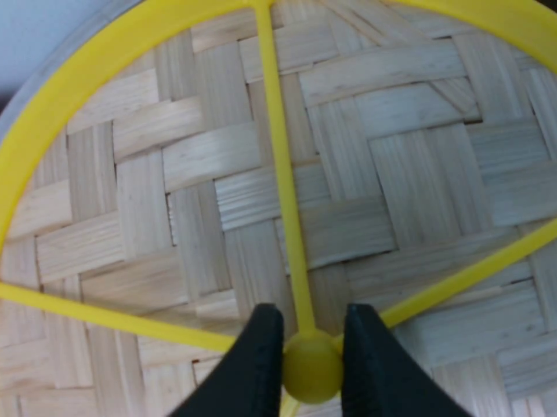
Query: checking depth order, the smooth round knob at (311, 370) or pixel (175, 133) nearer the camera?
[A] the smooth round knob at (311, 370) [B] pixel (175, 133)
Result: [A]
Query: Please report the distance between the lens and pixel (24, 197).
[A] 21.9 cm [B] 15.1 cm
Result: [B]
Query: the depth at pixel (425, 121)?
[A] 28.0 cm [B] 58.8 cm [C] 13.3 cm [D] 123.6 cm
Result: [C]
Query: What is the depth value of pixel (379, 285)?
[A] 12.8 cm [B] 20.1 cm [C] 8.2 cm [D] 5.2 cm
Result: [A]
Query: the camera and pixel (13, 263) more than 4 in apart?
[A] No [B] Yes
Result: [B]
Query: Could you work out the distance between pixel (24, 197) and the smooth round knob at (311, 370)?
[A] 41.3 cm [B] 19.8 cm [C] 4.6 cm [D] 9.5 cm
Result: [D]
